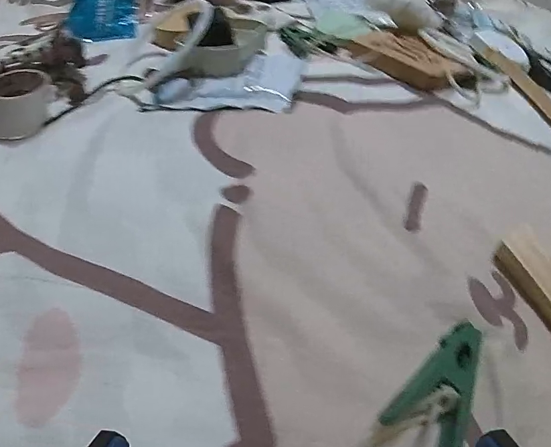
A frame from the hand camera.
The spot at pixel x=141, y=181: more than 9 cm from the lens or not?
yep
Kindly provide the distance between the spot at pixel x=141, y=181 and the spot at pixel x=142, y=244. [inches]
1.6 in
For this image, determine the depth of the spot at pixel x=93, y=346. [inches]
5.3 in
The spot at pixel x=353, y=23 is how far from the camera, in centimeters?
30.9 cm
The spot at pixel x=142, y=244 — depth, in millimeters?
167 mm
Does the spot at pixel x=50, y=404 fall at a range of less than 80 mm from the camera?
nope
